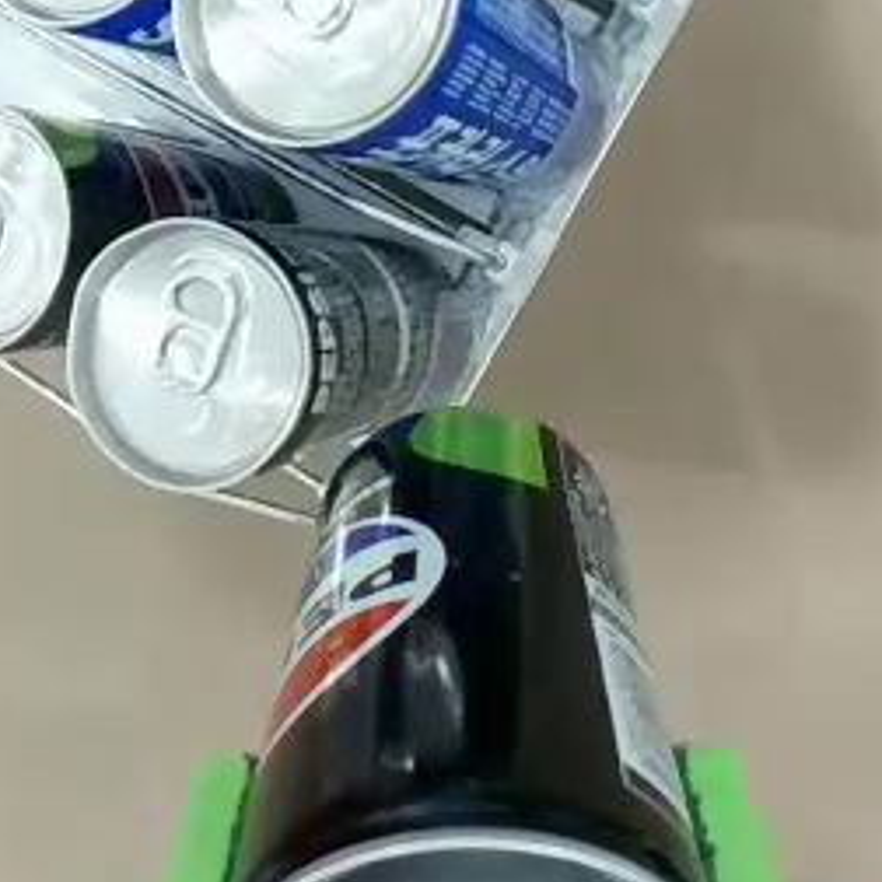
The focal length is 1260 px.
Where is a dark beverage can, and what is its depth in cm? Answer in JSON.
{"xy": [232, 344], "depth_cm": 23.3}
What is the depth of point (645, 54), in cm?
32.6
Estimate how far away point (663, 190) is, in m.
0.33
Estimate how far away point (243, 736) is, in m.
0.39
